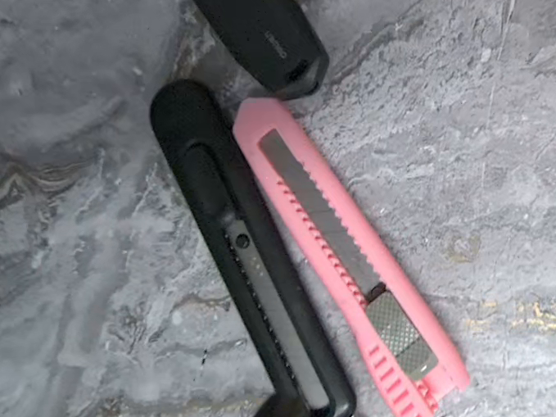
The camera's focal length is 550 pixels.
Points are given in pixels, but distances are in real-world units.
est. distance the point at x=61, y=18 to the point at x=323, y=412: 19 centimeters
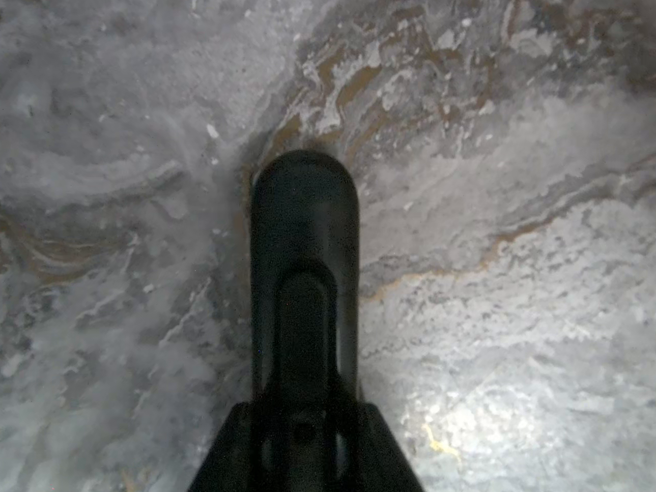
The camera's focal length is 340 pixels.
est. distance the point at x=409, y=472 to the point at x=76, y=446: 9 centimeters
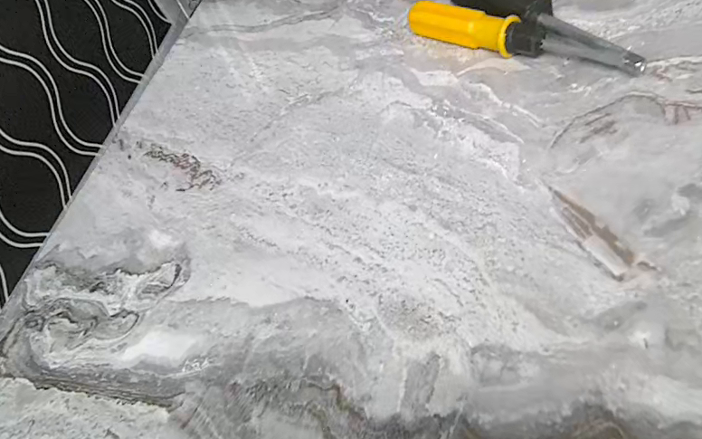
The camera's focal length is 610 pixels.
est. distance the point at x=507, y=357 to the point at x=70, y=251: 24 centimeters
